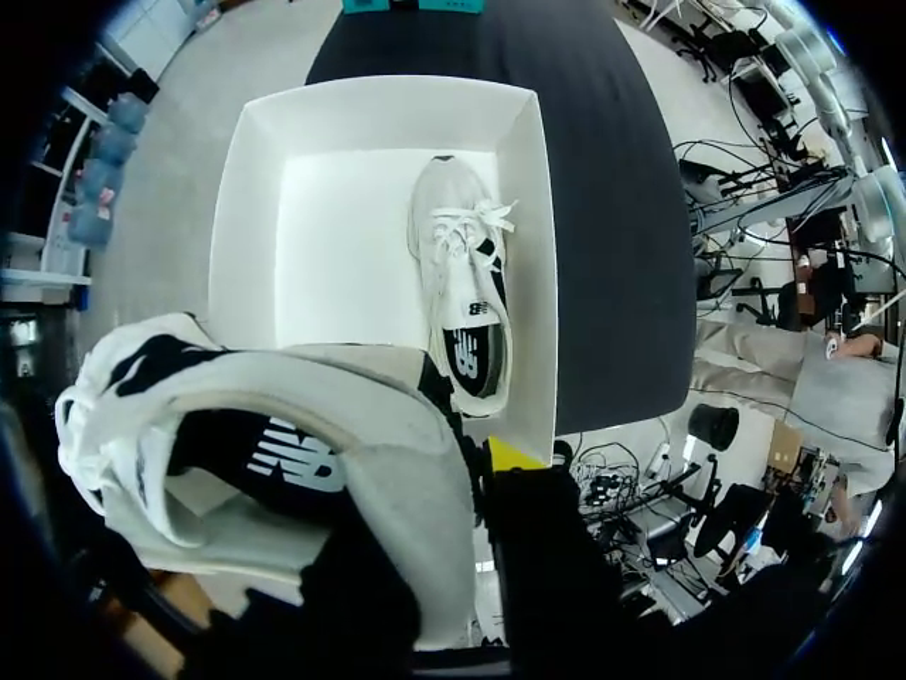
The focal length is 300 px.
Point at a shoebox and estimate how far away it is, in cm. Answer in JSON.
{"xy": [313, 265], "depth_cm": 33.1}
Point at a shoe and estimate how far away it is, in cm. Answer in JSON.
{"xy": [457, 227], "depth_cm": 27.8}
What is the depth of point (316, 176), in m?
0.32
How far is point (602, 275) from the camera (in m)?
0.40
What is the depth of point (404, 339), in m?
0.35
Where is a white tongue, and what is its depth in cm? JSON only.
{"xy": [463, 305], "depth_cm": 26.9}
